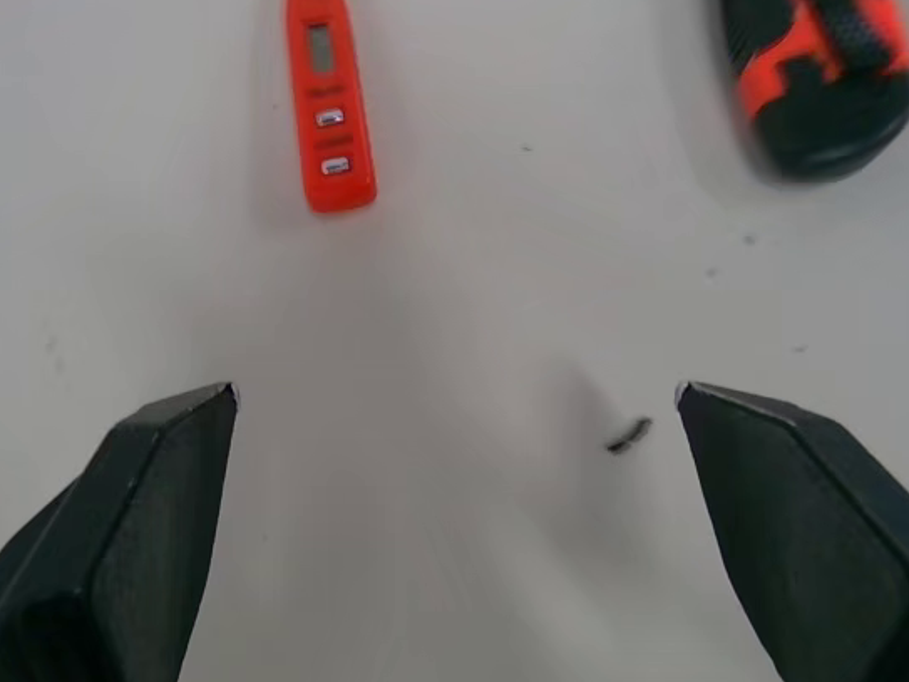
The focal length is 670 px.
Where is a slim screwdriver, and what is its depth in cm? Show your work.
Pixel: (322, 94)
Endpoints: (293, 93), (359, 85)
Apparent span = √((359 − 293)² + (93 − 85)²) = 66 px
Physical span ≈ 1.6 cm
Depth = focal length × physical span / apparent span = 670 × 1.6 / 66 = 16.2 cm
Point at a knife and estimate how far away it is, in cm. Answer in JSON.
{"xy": [819, 61], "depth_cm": 14.9}
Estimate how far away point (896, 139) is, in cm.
15.4
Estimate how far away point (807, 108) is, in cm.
14.8
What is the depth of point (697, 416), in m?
0.100
